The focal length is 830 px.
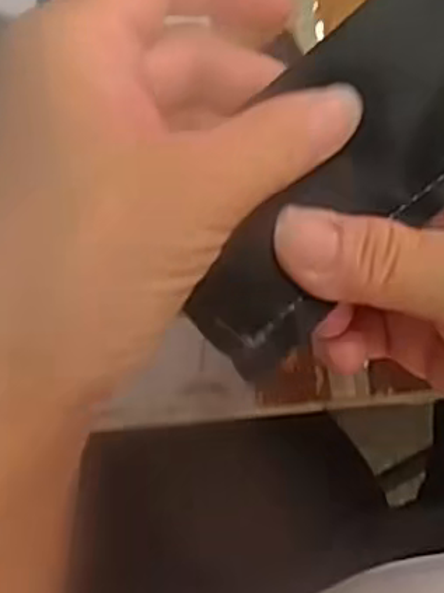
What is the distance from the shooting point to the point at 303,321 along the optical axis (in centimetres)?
21.6

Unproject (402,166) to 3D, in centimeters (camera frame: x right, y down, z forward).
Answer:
(4.6, -3.4, 21.2)

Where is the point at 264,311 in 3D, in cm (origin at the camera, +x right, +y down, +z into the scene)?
(1.1, 0.4, 21.2)

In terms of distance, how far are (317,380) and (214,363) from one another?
4.4cm

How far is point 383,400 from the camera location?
327 mm

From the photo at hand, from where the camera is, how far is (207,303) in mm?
209

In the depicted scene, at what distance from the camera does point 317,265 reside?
202mm

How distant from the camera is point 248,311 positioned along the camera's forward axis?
21.1 centimetres

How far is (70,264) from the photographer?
0.162 m

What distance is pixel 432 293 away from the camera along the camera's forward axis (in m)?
0.198

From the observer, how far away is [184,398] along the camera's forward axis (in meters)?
0.351

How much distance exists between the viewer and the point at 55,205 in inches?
6.47

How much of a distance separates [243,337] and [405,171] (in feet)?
0.195

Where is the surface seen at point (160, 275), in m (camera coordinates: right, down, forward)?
(-0.012, -0.004, 0.169)
